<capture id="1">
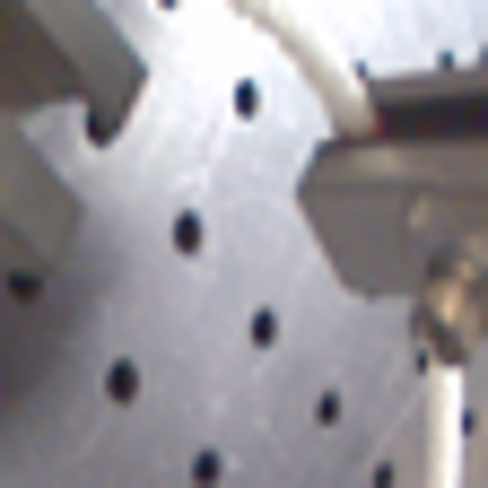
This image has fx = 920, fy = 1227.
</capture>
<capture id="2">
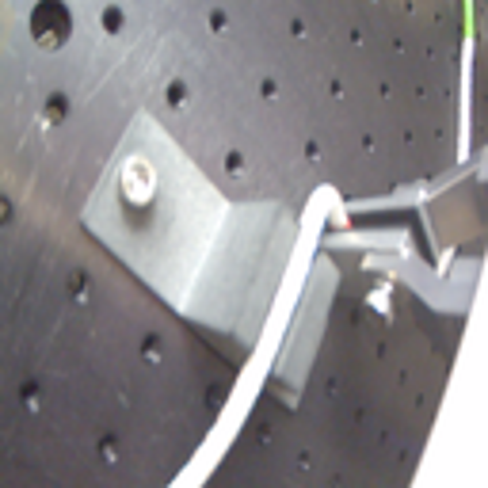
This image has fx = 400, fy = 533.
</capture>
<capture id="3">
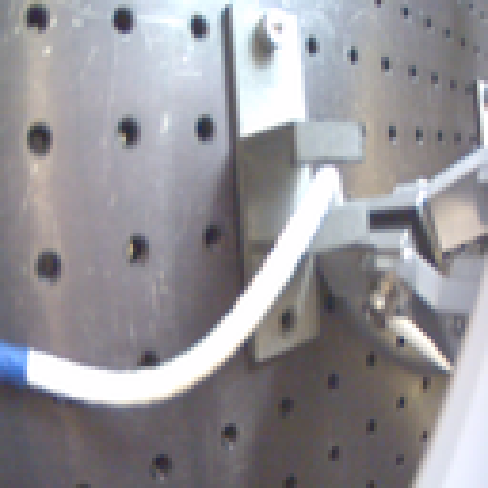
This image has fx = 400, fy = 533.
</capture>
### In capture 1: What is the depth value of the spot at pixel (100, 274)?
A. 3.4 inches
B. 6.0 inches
B

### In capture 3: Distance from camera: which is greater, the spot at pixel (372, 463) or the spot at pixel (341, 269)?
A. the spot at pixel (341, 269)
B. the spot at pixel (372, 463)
B

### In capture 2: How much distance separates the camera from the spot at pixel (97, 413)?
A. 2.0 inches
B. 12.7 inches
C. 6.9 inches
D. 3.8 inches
D

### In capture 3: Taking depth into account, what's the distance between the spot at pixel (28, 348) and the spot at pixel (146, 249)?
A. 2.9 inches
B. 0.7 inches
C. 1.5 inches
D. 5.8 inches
C

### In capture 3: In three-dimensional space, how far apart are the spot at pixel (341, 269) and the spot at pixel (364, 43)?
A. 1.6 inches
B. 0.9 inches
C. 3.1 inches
C

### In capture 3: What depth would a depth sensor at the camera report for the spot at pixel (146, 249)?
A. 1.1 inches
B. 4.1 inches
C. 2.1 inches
B

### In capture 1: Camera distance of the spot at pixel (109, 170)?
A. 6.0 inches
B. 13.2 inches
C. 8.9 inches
A

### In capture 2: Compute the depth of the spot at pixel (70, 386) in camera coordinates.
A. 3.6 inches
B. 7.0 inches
A

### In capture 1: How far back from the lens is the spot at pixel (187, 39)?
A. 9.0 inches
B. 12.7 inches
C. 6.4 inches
C

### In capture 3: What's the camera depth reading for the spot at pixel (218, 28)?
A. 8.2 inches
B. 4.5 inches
B

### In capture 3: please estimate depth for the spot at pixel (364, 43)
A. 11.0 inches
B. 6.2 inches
B

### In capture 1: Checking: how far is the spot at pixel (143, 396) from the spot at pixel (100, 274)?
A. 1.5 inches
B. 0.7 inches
B

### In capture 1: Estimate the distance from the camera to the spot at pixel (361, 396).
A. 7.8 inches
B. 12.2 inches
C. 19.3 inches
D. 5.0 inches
A

